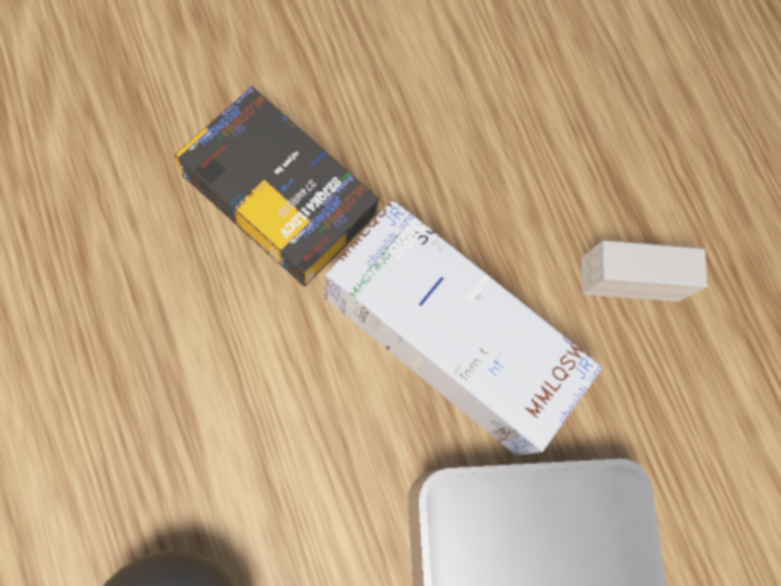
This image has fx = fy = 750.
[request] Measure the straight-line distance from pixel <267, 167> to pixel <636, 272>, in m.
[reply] 0.193 m
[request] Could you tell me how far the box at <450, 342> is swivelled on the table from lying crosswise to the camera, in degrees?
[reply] 39 degrees
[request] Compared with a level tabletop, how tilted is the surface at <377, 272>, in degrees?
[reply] 0 degrees
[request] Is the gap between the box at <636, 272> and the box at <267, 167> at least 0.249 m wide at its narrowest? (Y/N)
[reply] N
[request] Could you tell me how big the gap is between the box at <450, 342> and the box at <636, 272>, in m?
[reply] 0.042 m
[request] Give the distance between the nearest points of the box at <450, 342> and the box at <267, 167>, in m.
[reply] 0.008 m
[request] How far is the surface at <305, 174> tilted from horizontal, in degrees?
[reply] 0 degrees
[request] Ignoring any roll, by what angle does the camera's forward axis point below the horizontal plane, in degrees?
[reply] 74 degrees
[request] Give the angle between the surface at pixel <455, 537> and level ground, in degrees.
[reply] 0 degrees
